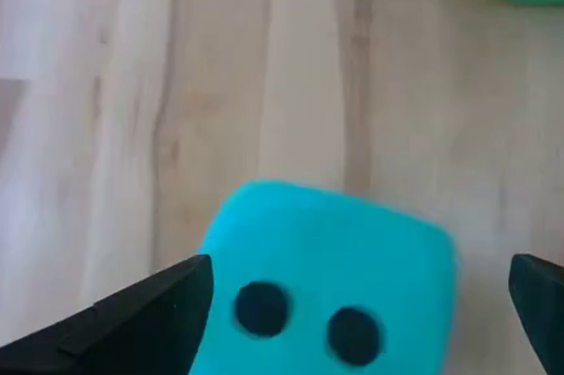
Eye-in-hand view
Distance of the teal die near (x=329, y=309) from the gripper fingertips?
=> Approximately 0.021 metres.
